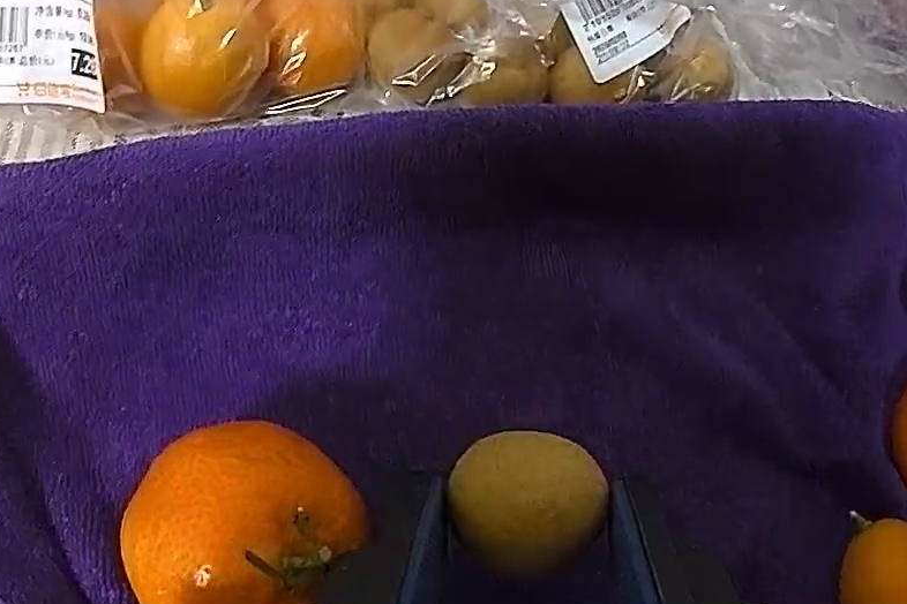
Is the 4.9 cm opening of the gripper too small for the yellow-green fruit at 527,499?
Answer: No
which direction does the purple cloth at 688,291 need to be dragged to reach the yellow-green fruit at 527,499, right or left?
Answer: Left
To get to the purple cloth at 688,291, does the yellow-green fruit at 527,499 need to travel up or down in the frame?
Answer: Up
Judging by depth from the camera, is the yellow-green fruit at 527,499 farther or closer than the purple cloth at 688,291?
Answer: Closer
